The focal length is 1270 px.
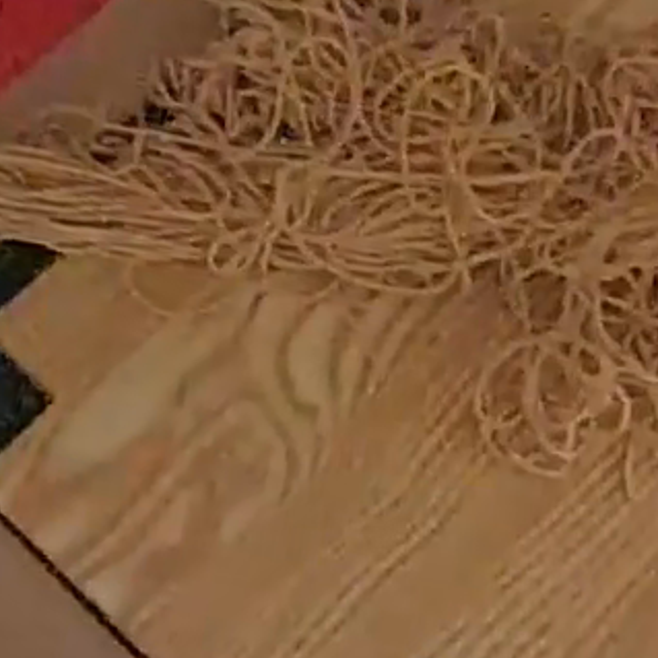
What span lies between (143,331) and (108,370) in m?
0.019

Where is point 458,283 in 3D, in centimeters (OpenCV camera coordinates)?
(4.8, -1.7, 47.4)

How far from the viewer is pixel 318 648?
435 mm

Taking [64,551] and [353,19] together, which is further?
[353,19]

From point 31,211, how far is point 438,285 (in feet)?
0.508

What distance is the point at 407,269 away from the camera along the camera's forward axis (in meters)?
0.474

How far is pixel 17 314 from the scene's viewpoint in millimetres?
471

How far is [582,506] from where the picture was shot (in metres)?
0.454

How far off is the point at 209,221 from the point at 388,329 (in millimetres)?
78

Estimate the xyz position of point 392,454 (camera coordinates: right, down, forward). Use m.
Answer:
(0.023, 0.046, 0.461)

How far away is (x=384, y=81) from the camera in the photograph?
0.478m

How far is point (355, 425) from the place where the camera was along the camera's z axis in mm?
463

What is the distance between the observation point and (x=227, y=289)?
18.60 inches

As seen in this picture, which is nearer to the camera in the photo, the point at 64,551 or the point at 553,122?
the point at 64,551

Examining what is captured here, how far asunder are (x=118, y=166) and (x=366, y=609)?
0.621 ft

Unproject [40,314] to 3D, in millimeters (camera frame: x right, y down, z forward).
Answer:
(-108, -5, 471)

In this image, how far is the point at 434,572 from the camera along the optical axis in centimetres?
44.7

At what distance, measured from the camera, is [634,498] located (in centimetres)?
45.6

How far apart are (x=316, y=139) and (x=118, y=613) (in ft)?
0.611
